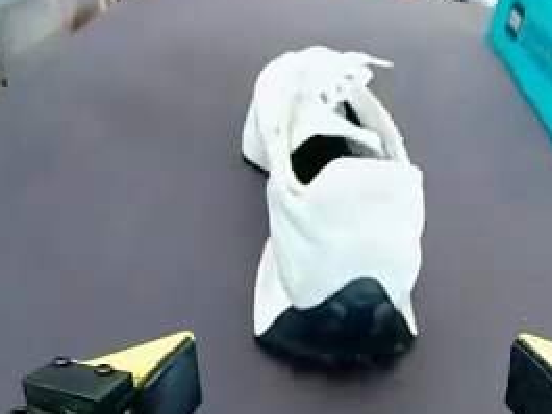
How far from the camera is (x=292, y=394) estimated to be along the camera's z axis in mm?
218

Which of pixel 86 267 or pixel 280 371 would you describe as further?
pixel 86 267

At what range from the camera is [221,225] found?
0.309 m

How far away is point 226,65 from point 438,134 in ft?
0.840

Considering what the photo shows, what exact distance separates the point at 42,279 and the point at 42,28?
0.686m

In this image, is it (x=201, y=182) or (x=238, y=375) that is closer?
(x=238, y=375)

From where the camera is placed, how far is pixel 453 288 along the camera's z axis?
10.61 inches

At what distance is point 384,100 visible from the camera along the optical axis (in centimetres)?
45.0

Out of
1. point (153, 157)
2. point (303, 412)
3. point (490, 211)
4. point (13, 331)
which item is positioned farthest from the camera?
point (153, 157)

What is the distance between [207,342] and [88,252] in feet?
0.360

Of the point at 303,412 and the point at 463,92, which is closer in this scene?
the point at 303,412

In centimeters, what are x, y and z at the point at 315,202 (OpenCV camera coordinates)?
(1.6, -0.2, 17.8)

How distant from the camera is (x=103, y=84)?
459 millimetres

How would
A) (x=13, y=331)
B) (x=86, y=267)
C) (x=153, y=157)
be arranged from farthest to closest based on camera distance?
(x=153, y=157), (x=86, y=267), (x=13, y=331)

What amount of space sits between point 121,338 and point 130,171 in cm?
15.4

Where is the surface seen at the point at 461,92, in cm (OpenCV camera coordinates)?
(21.9, -13.8, 47.9)

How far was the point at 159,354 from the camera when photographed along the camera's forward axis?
10.7cm

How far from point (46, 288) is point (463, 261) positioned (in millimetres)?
286

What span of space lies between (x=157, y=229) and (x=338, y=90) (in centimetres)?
15.6

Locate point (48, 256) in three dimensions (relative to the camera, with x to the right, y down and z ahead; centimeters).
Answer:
(-16.2, 3.6, 28.0)

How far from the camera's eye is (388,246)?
0.587ft

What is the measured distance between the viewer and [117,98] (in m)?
0.436

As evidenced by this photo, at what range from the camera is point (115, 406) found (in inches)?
3.10
